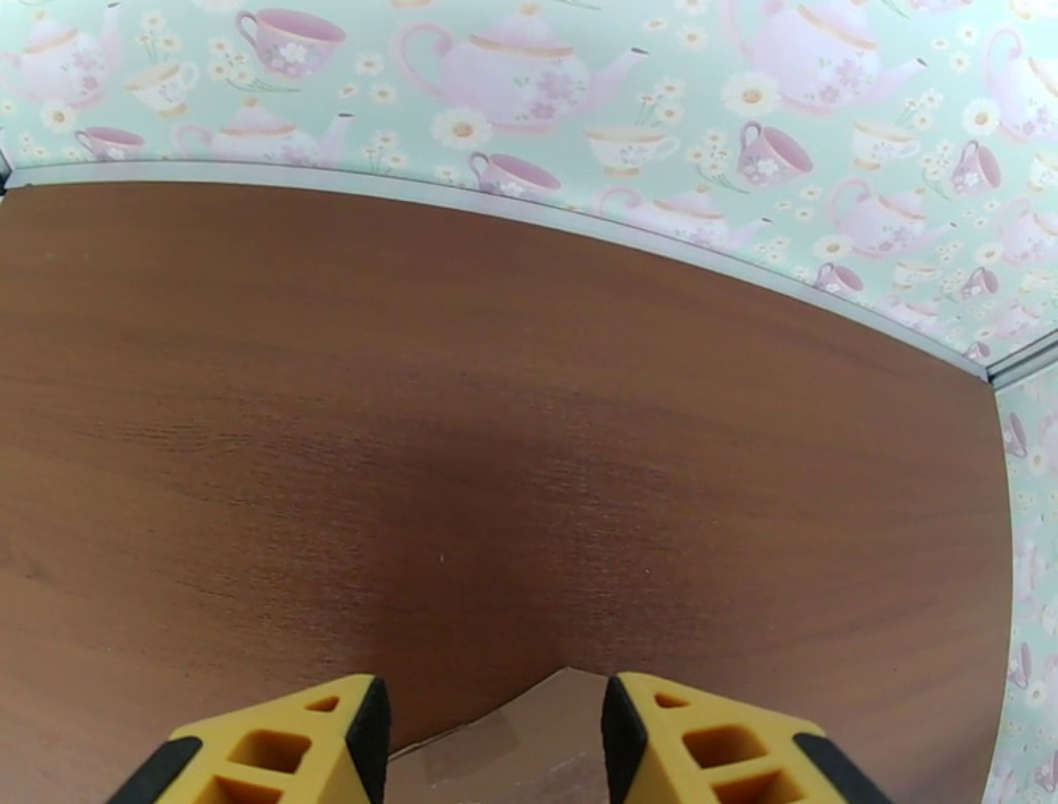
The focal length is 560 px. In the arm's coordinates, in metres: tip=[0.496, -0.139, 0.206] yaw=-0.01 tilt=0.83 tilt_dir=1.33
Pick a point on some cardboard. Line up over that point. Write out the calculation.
Cardboard: at (534, 749)
Spot straight below the gripper: (410, 627)
Offset right in the picture ≈ 0.067 m
Offset up in the picture ≈ -0.071 m
Picture right, in the arm's axes = (cos(yaw), sin(yaw)) = (cos(-0.01), sin(-0.01)) = (1.000, -0.010)
Picture up, in the arm's axes = (-sin(yaw), cos(yaw)) = (0.010, 1.000)
Move = offset right × picture right + offset up × picture up = 0.067 × (1.000, -0.010) + (-0.071) × (0.010, 1.000) = (0.066, -0.072) m
New position = tip + move = (0.496, -0.139) + (0.066, -0.072) = (0.562, -0.211) m
Distance to move = √(0.066² + (-0.072)²) = 0.098 m
Lined up to begin with (within 0.02 m)? 0.098 ≥ 0.02, so no
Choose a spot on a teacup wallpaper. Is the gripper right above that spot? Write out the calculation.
Teacup wallpaper: at (861, 148)
Spot straight below the gripper: (410, 627)
Offset right in the picture ≈ 0.270 m
Offset up in the picture ≈ 0.287 m
Picture right, in the arm's axes = (cos(yaw), sin(yaw)) = (cos(-0.01), sin(-0.01)) = (1.000, -0.010)
Picture up, in the arm's axes = (-sin(yaw), cos(yaw)) = (0.010, 1.000)
Move = offset right × picture right + offset up × picture up = 0.270 × (1.000, -0.010) + 0.287 × (0.010, 1.000) = (0.273, 0.284) m
New position = tip + move = (0.496, -0.139) + (0.273, 0.284) = (0.769, 0.145) m
Distance to move = √(0.273² + 0.284²) = 0.394 m
Lined up (within 0.02 m)? 0.394 ≥ 0.02, so no
